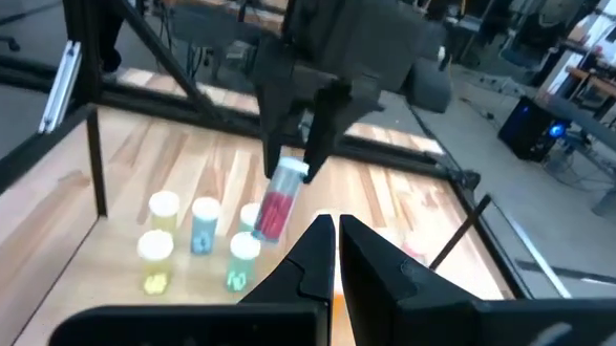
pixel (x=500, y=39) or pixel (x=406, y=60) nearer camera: Pixel (x=406, y=60)
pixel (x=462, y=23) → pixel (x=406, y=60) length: 4.2 metres
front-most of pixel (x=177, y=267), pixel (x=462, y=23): Pixel (x=177, y=267)
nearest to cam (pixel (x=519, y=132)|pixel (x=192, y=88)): Pixel (x=192, y=88)
